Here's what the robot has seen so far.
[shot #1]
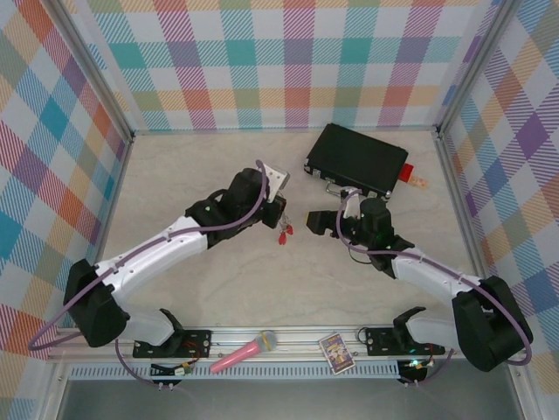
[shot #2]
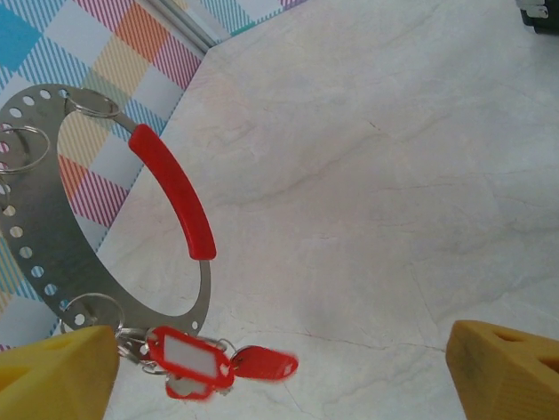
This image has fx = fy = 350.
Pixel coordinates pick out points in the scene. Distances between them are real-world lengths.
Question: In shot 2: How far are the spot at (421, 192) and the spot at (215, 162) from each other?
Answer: 12.3 inches.

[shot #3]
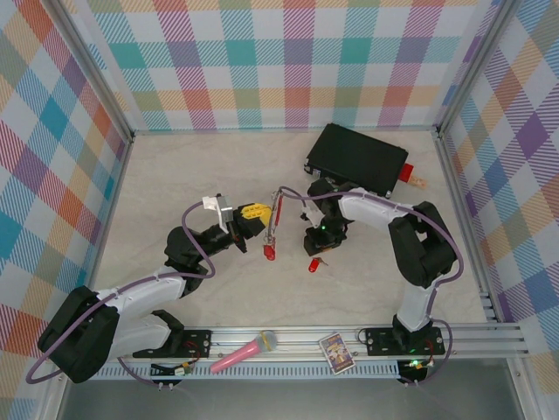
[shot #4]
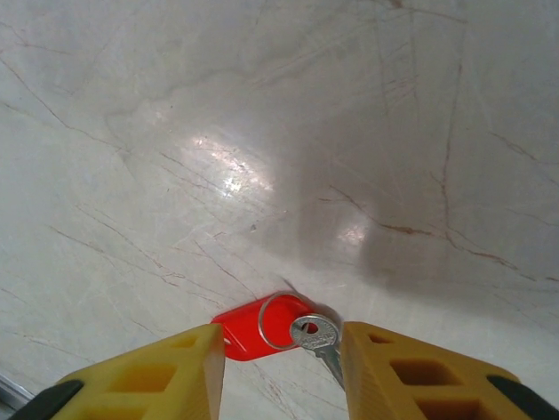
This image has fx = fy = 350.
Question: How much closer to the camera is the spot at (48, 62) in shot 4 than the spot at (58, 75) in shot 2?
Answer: 20.8 inches.

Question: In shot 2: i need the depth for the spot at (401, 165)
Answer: 11.1 inches.

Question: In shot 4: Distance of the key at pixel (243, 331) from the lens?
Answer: 5.0 inches.

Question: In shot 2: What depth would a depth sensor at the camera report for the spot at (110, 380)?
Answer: 3.6 inches.

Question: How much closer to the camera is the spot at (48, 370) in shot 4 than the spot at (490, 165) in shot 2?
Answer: 1.3 inches.

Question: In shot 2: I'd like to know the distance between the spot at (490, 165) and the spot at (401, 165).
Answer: 2.5 inches.

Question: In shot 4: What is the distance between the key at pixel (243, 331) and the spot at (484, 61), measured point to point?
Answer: 4.2 inches.

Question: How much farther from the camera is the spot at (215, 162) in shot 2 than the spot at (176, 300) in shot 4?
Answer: 14.1 inches.

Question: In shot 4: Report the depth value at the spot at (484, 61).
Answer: 2.8 inches.

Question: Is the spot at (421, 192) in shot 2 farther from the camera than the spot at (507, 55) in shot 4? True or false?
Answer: True.

